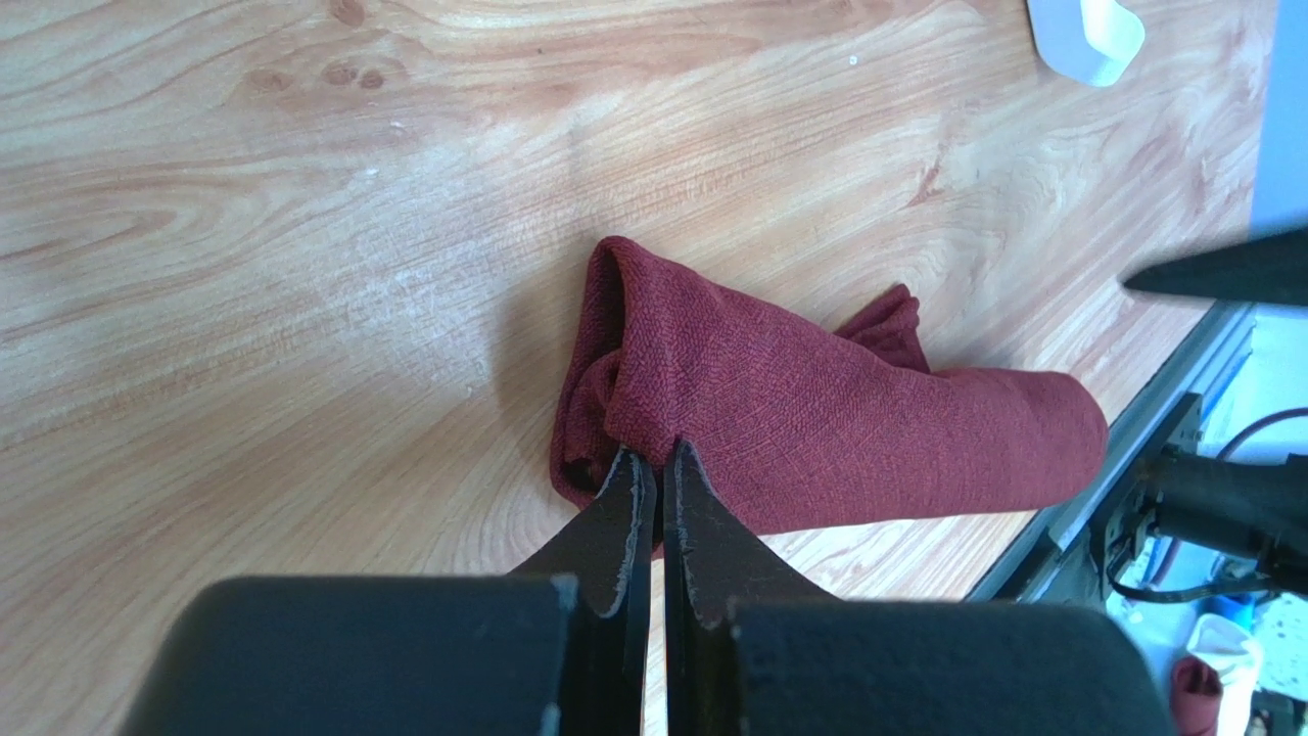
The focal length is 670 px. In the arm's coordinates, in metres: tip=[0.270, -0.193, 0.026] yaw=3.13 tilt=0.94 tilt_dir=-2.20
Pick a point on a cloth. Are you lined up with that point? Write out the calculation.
Cloth: at (846, 438)
Spot straight below the gripper: (607, 439)
Gap right in the picture ≈ 0.058 m
Gap up in the picture ≈ -0.002 m
Picture right, in the arm's axes = (cos(yaw), sin(yaw)) = (cos(3.13), sin(3.13)) = (-1.000, 0.012)
Picture up, in the arm's axes = (-sin(yaw), cos(yaw)) = (-0.012, -1.000)
Move = gap right · picture right + gap up · picture up = 0.058 · (-1.000, 0.012) + (-0.002) · (-0.012, -1.000) = (-0.058, 0.003) m
New position = tip + move = (0.270, -0.193) + (-0.058, 0.003) = (0.212, -0.190) m
Length of the move = √((-0.058)² + 0.003²) = 0.058 m
Lined up (within 0.02 m)? 0.058 ≥ 0.02, so no
